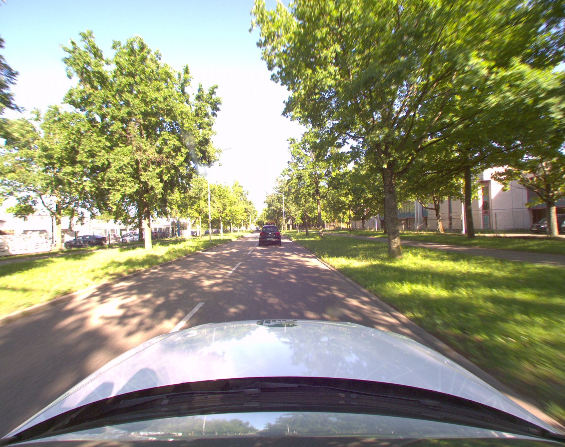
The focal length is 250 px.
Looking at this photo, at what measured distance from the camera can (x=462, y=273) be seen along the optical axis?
675 cm

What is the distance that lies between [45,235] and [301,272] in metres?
25.8

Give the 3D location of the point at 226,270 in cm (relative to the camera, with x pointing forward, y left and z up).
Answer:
(882, 201, -165)

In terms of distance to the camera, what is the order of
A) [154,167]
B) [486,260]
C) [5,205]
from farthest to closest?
[5,205] → [154,167] → [486,260]

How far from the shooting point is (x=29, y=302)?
5052 millimetres

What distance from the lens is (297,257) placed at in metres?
12.0

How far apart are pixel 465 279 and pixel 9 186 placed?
1030 inches

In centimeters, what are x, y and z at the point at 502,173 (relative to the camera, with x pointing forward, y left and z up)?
(1840, -1565, 352)

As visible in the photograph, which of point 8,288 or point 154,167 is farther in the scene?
point 154,167

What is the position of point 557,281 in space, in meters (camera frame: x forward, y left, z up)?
(5.45, -5.76, -1.20)

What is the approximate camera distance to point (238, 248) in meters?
18.0

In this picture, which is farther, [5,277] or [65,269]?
[65,269]

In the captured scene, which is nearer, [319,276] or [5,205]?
[319,276]

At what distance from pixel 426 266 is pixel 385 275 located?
199 centimetres

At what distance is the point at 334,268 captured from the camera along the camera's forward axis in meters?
8.71

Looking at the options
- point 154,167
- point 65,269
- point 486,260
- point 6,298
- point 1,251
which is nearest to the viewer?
point 6,298

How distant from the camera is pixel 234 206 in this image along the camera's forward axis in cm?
4134

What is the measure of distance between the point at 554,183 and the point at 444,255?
11500mm

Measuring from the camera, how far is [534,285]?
5229mm

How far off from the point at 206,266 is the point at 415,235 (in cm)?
1942

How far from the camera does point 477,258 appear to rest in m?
8.51

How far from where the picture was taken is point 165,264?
11.3 metres

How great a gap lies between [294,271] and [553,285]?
6.05 meters
